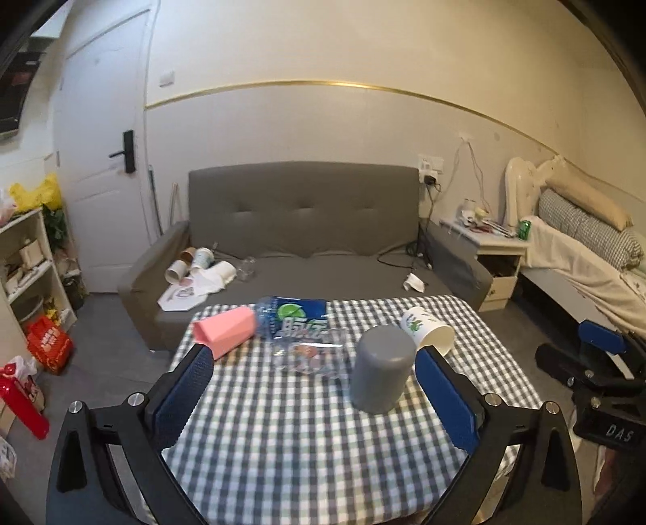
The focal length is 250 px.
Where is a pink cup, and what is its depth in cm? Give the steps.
Location: (225, 330)
Opposite edges: (220, 313), (232, 349)
Apparent span = √((232 − 220)² + (349 − 313)²) = 38 px
True span ≈ 5.6 cm
Distance from the camera = focal length × true span ÷ apparent span = 250 × 5.6 ÷ 38 = 36.8 cm
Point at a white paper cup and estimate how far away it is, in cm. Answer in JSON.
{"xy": [427, 330], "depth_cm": 31.9}
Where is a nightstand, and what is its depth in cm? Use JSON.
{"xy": [501, 254], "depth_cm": 101.2}
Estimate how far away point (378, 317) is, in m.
0.44
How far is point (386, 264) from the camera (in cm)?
107.7
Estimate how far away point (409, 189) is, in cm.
110.2
